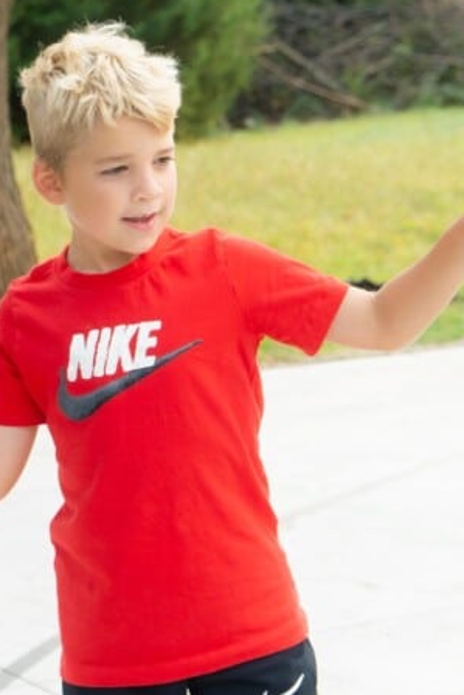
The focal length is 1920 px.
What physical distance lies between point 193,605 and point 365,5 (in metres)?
19.6

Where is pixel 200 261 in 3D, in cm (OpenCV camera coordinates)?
(-4, -12, 270)

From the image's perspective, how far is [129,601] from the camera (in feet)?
8.50

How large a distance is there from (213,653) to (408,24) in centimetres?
1935

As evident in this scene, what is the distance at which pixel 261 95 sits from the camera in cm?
2062

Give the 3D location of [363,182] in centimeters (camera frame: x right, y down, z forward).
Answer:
(90, -113, 1317)

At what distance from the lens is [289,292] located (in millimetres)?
2708

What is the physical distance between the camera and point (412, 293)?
8.79ft

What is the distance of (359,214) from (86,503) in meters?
9.64

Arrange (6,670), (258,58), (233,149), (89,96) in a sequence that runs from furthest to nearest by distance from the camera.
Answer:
(258,58) → (233,149) → (6,670) → (89,96)

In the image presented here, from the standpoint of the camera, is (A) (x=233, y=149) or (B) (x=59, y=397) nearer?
(B) (x=59, y=397)

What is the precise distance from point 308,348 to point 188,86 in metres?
14.4

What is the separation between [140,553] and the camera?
259 centimetres

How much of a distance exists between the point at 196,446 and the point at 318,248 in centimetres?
879

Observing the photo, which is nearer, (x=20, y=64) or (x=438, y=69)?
(x=20, y=64)

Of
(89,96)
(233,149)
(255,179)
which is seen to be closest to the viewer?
(89,96)

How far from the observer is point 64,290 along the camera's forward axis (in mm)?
2700

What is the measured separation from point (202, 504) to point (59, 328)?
1.06 ft

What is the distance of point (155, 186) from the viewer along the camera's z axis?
2.60 meters

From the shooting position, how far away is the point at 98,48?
103 inches

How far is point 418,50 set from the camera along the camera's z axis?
21.4m

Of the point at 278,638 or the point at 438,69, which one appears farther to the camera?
the point at 438,69

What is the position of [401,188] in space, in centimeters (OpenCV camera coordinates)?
(114, -107, 1290)
